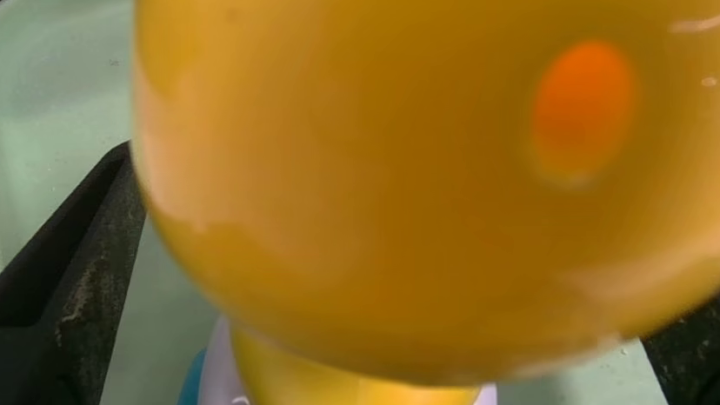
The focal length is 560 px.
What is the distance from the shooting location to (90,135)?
150mm

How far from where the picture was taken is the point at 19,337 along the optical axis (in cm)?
7.0

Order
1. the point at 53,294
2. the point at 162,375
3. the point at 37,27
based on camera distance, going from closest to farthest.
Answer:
1. the point at 53,294
2. the point at 162,375
3. the point at 37,27

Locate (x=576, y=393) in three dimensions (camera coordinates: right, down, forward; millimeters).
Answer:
(47, 42, 129)

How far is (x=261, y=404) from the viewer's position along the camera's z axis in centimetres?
7.7

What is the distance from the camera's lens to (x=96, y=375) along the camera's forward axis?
0.086 m

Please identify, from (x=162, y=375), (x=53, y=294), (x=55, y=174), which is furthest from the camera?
(x=55, y=174)

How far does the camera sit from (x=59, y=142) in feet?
0.484

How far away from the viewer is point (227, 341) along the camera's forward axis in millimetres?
91

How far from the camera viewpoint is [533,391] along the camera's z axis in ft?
0.420

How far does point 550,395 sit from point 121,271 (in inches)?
3.70

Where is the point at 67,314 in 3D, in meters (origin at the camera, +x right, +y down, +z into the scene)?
(-0.041, 0.015, 0.075)

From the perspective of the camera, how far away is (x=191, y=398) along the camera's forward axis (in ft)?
0.303

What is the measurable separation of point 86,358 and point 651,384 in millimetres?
118

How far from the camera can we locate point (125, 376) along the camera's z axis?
0.394 feet

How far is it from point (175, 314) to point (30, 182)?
0.055 m

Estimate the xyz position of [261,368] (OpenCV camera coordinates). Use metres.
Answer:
(-0.014, 0.023, 0.077)

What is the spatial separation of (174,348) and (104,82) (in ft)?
0.276

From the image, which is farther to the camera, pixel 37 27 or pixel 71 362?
pixel 37 27

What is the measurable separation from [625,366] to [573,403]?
1.6cm

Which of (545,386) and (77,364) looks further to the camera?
(545,386)

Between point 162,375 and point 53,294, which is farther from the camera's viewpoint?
point 162,375

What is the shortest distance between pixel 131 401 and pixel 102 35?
0.113m
